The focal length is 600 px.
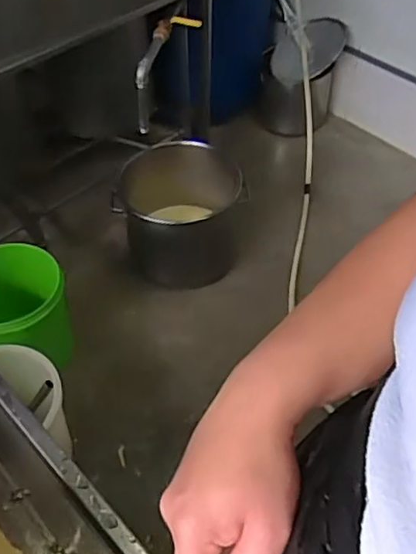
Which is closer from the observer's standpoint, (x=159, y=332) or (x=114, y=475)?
(x=114, y=475)

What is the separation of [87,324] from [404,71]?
1466 mm

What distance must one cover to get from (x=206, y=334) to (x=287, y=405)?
1388 millimetres

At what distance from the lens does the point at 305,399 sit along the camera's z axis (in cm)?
39.6

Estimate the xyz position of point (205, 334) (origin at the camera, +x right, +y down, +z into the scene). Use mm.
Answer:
(-10, 171, 1774)

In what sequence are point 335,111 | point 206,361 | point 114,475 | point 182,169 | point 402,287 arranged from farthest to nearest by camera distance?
point 335,111 > point 182,169 > point 206,361 > point 114,475 > point 402,287

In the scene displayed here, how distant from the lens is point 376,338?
1.345 feet

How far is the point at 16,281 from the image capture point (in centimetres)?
162.0

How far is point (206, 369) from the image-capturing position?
1.72m

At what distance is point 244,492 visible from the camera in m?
0.37

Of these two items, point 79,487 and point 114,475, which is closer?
point 79,487

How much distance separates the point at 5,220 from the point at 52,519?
143.7cm

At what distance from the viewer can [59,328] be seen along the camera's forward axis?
5.514 feet

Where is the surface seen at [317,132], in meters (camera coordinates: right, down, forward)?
(0.418, -0.557, 2.362)

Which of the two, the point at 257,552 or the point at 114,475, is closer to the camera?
the point at 257,552

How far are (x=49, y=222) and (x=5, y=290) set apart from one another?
402 millimetres

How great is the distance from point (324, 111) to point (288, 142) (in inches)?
7.63

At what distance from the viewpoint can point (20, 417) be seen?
0.73 meters

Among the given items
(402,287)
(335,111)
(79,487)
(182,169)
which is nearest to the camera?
(402,287)

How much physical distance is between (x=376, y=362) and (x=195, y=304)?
1.43 m

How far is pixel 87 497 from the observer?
0.67 metres

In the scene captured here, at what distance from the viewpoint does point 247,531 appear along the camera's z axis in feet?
1.20

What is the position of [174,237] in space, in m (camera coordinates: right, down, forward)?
(-0.095, -0.109, 1.676)
